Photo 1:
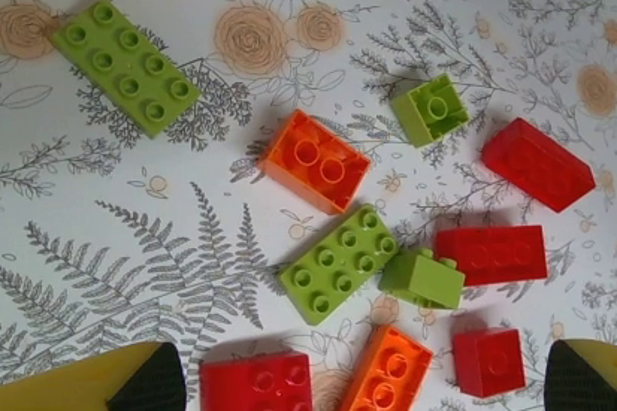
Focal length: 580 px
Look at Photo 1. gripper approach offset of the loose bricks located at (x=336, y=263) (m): 0.174
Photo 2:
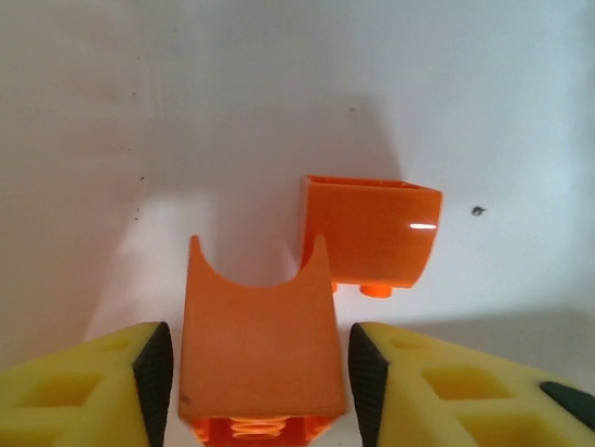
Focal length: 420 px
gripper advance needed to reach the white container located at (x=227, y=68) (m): 0.063
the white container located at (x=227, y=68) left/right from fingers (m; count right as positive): -0.010
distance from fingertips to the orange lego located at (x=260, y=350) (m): 0.011
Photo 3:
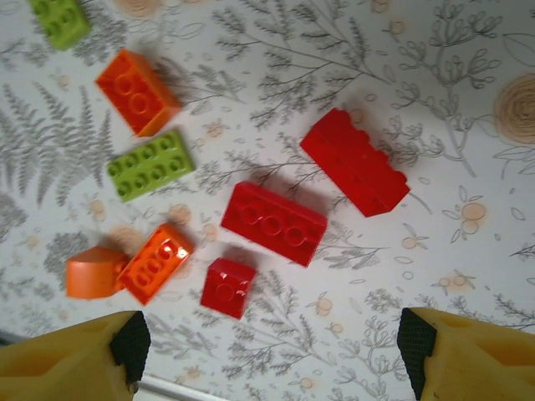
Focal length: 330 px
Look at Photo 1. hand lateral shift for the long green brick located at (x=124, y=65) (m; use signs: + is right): -0.108
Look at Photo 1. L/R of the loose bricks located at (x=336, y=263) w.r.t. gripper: left
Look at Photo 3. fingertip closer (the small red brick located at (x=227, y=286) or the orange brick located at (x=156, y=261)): small red brick
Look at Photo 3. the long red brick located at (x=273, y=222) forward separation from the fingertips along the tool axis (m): 0.113
